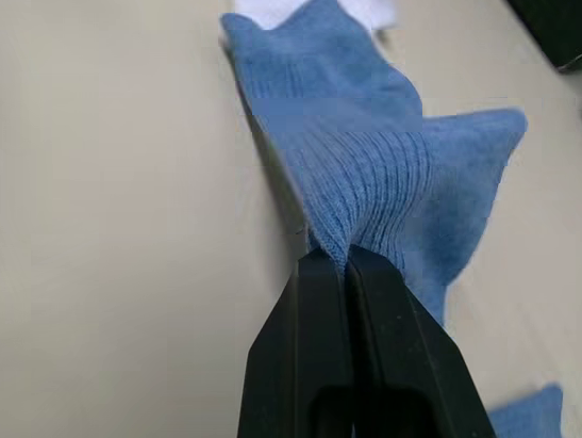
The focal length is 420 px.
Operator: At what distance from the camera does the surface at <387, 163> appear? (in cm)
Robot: 10.2 centimeters
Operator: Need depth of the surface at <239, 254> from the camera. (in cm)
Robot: 14.1 centimeters
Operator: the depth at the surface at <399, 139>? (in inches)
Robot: 4.2 inches
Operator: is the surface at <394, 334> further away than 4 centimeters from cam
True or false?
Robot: true
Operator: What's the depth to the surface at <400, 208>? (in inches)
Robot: 4.1 inches
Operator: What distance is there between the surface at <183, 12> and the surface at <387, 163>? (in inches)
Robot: 5.0 inches
